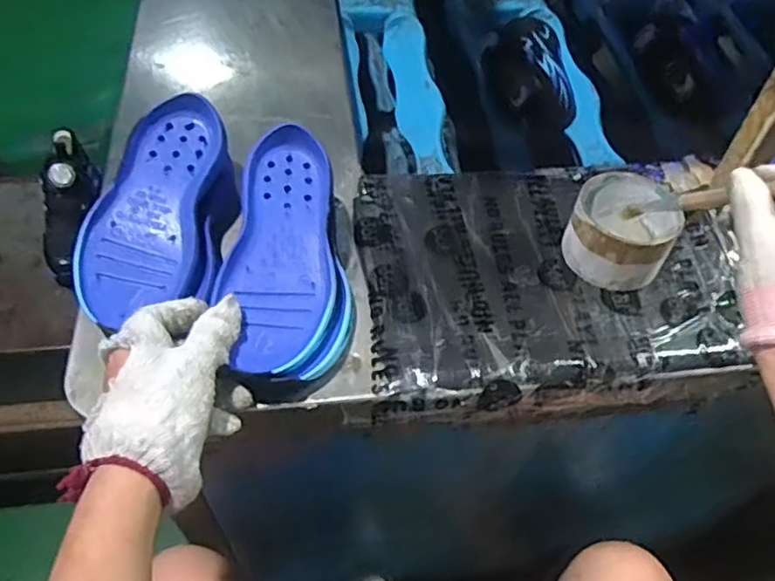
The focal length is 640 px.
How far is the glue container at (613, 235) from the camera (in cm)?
53.1
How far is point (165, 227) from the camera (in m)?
0.483
